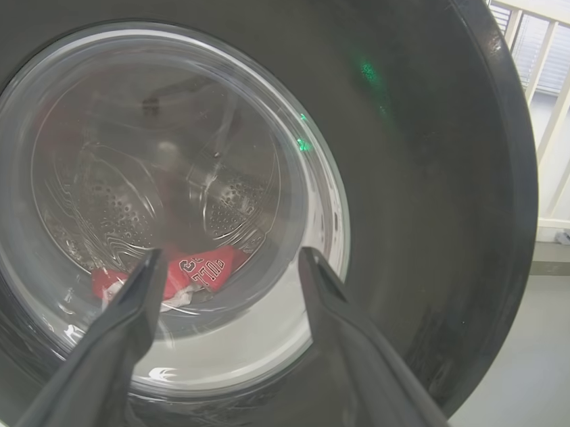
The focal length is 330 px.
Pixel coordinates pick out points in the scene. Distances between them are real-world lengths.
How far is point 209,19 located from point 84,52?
0.348 feet

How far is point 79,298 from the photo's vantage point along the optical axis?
32.6 centimetres

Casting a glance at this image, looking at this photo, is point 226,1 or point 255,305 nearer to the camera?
point 226,1

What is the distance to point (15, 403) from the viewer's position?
0.28m

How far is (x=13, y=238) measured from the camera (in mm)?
275

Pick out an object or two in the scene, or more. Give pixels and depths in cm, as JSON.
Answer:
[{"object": "red clothes", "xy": [205, 269], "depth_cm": 40.1}]

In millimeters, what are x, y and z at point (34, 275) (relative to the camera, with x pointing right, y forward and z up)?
(-249, 293, -63)

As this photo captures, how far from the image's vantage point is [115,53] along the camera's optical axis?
9.87 inches

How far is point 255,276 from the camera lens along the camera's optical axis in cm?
38.0

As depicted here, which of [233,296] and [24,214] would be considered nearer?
[24,214]

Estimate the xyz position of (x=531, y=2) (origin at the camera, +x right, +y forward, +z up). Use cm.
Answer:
(75.8, 106.3, 65.0)

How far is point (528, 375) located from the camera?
86.9 cm

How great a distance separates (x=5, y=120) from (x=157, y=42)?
5.75 inches

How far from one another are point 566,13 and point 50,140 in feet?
4.85

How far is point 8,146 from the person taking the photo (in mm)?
250

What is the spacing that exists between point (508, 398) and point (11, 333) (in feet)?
3.11

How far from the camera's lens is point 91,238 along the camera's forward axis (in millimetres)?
352

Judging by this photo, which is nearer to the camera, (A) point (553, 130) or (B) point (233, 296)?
(B) point (233, 296)
